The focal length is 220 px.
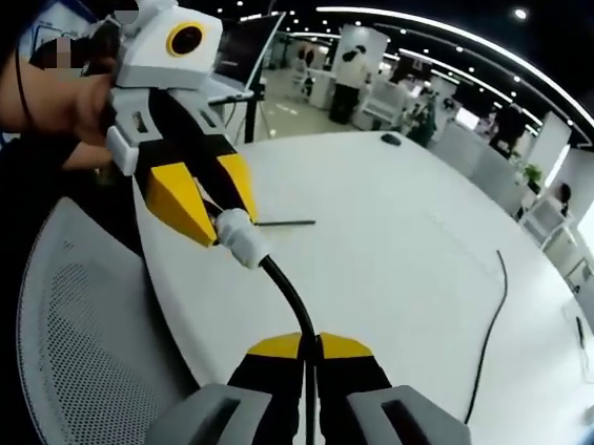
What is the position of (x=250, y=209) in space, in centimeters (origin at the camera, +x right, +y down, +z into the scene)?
(-2.3, -0.6, 10.7)

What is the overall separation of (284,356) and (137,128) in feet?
0.41

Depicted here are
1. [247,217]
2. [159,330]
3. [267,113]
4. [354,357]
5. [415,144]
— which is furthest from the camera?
[267,113]

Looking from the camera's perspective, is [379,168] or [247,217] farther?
[379,168]

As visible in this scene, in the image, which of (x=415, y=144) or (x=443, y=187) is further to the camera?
(x=415, y=144)

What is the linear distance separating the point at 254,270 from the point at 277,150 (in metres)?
0.39

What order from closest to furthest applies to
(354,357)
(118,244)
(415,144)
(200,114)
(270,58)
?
(354,357), (200,114), (118,244), (415,144), (270,58)

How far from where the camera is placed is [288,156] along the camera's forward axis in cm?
57.5

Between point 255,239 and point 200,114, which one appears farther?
point 200,114

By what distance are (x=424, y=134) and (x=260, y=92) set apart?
2171 mm

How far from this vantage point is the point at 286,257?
13.20 inches

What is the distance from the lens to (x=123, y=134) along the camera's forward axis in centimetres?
7.7

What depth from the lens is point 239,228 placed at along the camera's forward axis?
9.4cm

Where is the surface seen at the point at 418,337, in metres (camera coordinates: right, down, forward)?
(0.179, 0.170, 0.261)

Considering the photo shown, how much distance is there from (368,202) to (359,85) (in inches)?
124.30

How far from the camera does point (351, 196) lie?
0.49 metres

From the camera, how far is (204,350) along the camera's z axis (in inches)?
8.34

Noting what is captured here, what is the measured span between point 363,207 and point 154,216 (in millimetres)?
421

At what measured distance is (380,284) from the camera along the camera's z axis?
0.33 meters

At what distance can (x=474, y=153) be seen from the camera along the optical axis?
80.5 centimetres

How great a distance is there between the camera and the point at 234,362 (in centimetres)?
20.9

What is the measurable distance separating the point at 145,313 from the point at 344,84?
11.821ft

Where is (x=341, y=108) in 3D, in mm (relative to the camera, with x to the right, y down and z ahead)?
(697, -1831, 3191)
